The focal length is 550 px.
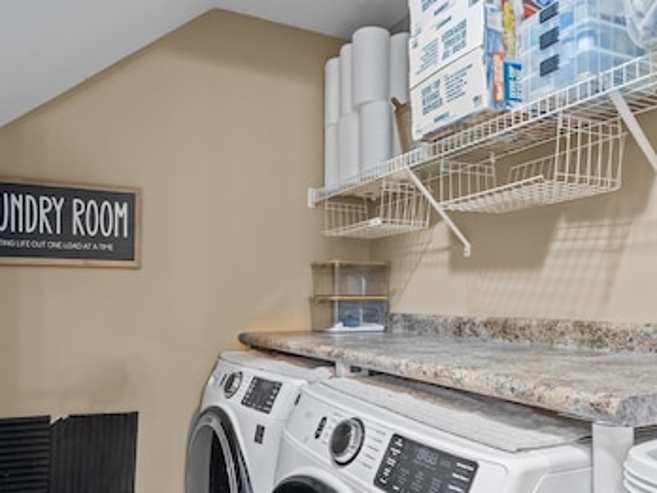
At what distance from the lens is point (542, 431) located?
3.12 feet

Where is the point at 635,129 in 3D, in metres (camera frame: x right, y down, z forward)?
(0.68, -0.25, 1.31)

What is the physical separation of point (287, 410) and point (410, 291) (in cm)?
107

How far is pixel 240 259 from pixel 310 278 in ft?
1.13

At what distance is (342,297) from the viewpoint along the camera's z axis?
2424 millimetres

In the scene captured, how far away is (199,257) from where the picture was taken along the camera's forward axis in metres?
2.27

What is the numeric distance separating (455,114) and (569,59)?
0.31 metres

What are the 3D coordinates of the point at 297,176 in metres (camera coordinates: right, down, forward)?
(-0.15, -0.30, 2.54)

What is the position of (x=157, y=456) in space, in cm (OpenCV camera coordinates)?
(-68, 83, 208)

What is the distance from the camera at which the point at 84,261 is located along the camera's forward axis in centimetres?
204

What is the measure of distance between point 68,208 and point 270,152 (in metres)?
0.88

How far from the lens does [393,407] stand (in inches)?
45.3

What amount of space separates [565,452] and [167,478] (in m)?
1.70

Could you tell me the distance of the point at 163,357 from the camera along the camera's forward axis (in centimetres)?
215

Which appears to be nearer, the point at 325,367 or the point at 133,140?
the point at 325,367

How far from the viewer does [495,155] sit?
6.50 ft

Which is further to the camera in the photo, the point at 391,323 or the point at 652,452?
the point at 391,323

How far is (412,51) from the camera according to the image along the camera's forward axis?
178cm

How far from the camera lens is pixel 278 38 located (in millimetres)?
2563

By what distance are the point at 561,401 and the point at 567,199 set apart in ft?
3.04

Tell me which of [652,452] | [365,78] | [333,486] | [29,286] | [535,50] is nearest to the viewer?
[652,452]

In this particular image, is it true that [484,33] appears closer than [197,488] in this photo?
Yes

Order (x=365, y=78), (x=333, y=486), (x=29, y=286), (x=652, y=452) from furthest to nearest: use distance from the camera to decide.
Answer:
(x=365, y=78), (x=29, y=286), (x=333, y=486), (x=652, y=452)
